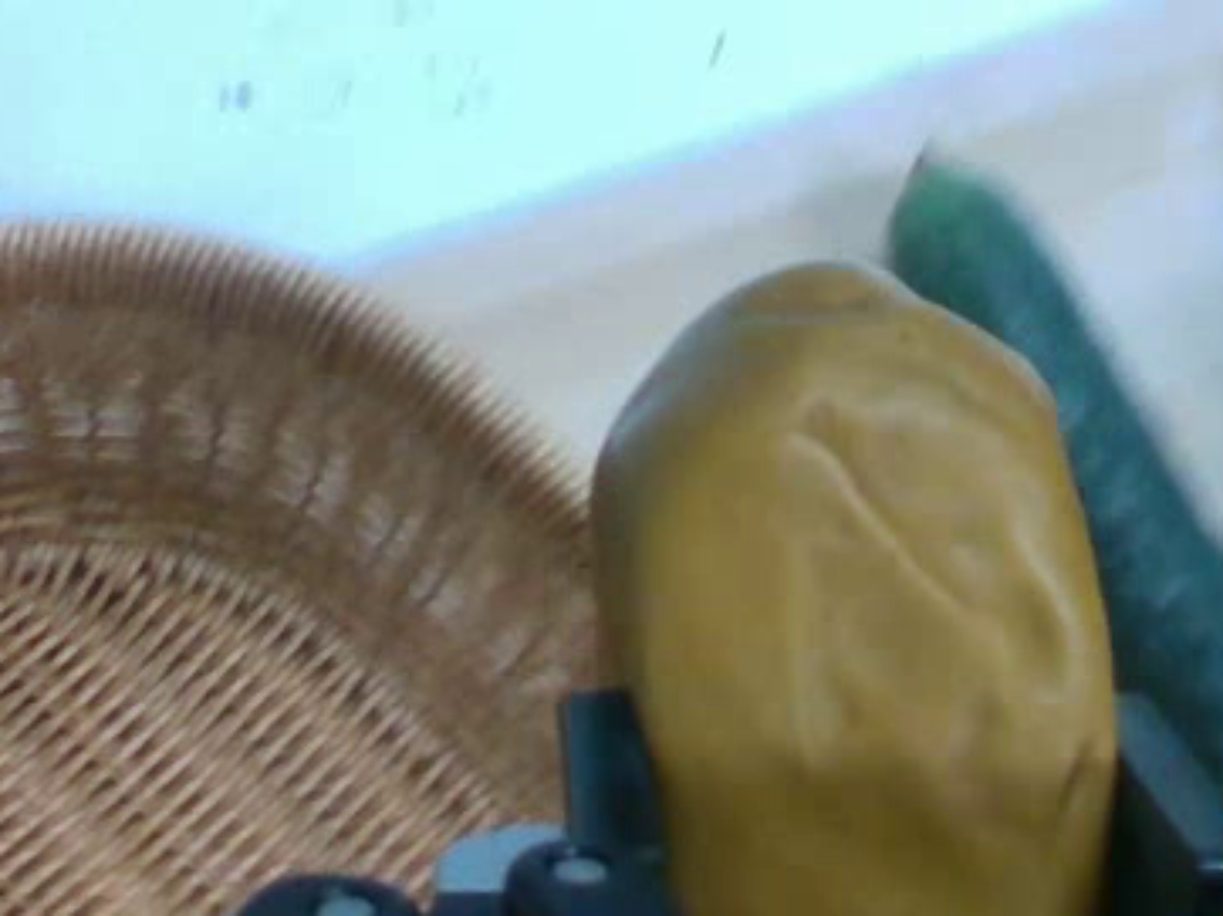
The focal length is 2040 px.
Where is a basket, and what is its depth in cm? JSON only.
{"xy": [55, 586], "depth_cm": 44.5}
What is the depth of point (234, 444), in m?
0.43
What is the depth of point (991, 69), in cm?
49.3
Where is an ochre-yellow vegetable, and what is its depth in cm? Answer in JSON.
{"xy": [849, 599], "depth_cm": 16.7}
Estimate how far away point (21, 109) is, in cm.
49.1
